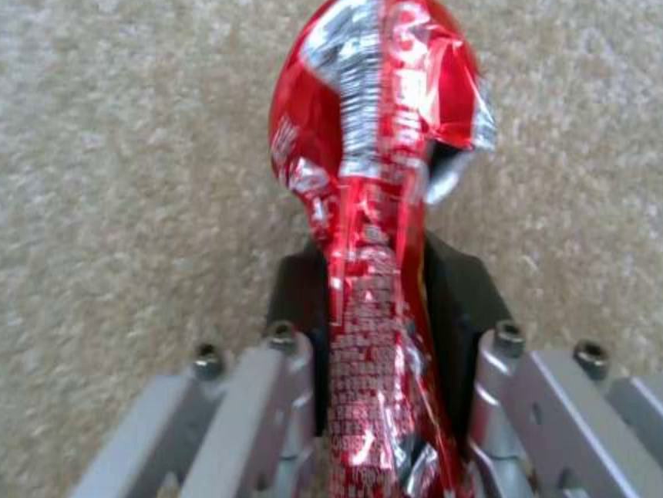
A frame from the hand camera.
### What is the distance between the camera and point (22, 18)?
It's roughly 0.162 m from the lens.

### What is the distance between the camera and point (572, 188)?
It's roughly 0.139 m from the lens.

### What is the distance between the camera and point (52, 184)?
It's roughly 0.144 m from the lens.

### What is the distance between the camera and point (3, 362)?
It's roughly 0.127 m from the lens.

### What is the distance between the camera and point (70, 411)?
It's roughly 0.124 m from the lens.

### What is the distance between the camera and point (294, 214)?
It's roughly 0.145 m from the lens.

